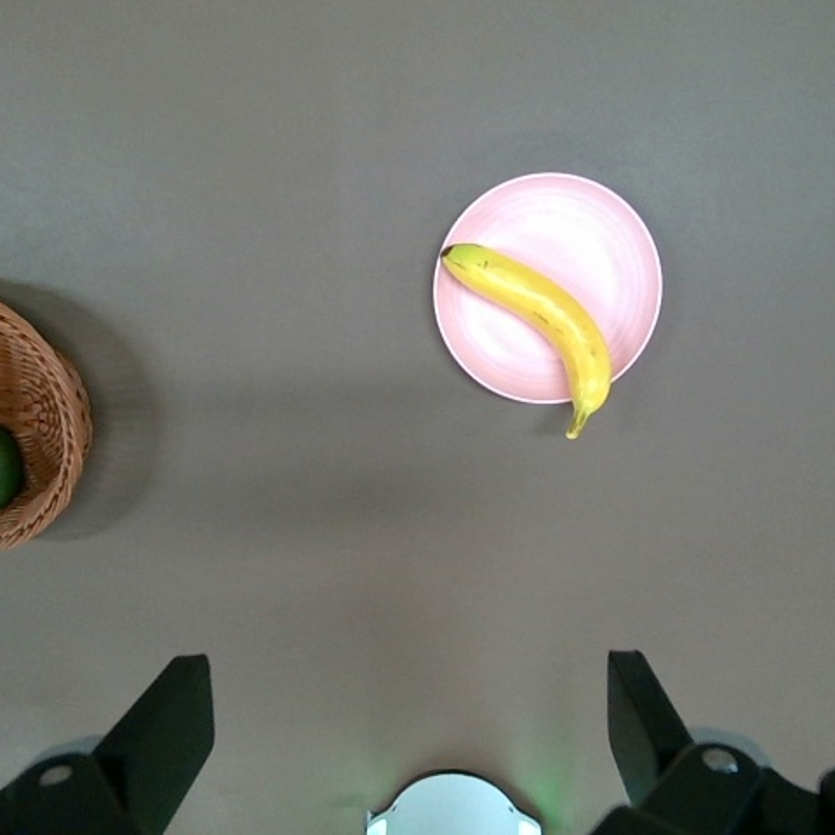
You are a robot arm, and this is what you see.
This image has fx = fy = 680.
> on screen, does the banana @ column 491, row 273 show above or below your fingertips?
The banana @ column 491, row 273 appears above the fingertips in the shot.
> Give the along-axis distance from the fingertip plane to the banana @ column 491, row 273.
Depth-wise, along the approach, the banana @ column 491, row 273 lies in front of the fingers by 0.420 m.
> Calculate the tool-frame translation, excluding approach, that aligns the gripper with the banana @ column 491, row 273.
Before approaching the banana @ column 491, row 273, the arm must first move 0.045 m to the right and 0.135 m up.
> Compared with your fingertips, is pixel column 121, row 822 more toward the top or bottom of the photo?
Pixel column 121, row 822 is nearer the bottom of the photo than the fingertips.
